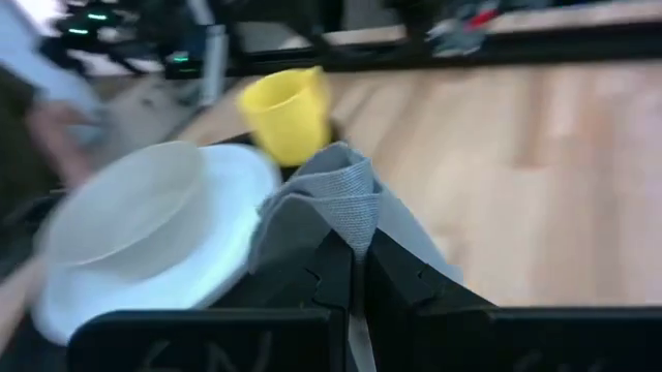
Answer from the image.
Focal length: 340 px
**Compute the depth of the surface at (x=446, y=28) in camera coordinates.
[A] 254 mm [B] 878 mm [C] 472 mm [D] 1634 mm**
C

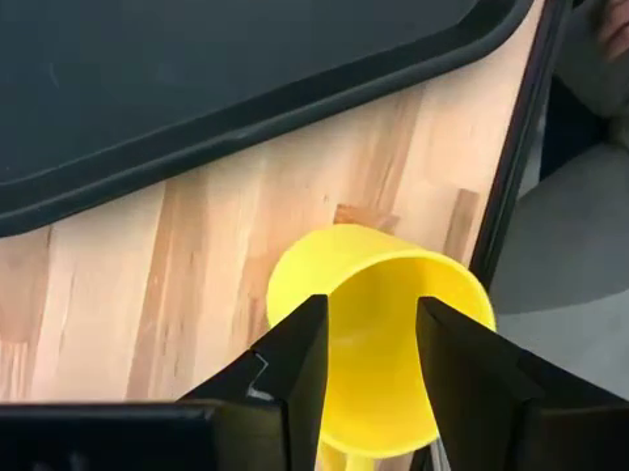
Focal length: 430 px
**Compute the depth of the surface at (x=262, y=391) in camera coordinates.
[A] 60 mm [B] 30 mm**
A

